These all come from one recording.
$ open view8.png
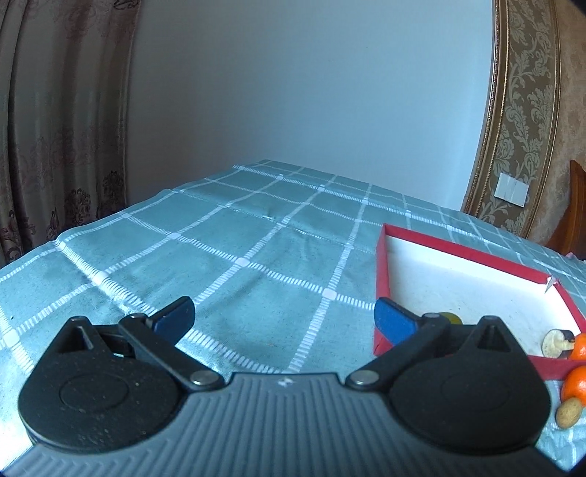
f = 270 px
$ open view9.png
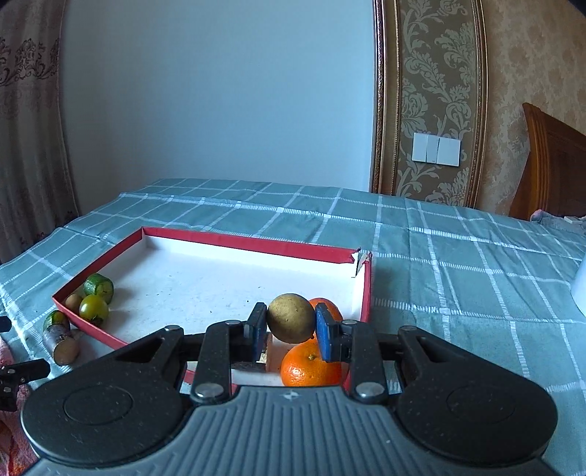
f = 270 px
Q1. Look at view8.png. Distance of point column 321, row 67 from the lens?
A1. The range from the camera to point column 321, row 67 is 72.6 cm.

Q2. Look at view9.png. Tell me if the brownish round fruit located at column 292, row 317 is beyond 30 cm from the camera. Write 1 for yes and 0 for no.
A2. 0

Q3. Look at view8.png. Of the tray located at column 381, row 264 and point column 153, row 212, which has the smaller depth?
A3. Depth-wise, of the tray located at column 381, row 264 and point column 153, row 212, the nearer is the tray located at column 381, row 264.

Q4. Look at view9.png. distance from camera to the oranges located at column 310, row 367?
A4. The oranges located at column 310, row 367 lie at roughly 17.1 cm from the camera.

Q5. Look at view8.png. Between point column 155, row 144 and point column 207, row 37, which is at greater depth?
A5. As for point column 155, row 144 and point column 207, row 37, the farther away is point column 155, row 144.

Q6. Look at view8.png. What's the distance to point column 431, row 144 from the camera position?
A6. Along the camera's viewing axis, point column 431, row 144 is 76.5 cm out.

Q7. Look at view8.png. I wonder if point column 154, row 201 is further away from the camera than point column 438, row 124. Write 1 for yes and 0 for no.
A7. 0

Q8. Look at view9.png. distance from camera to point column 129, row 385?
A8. Along the camera's viewing axis, point column 129, row 385 is 5.1 cm out.

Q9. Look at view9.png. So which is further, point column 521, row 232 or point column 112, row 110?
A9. Given point column 521, row 232 and point column 112, row 110, the farther one from the lens is point column 112, row 110.

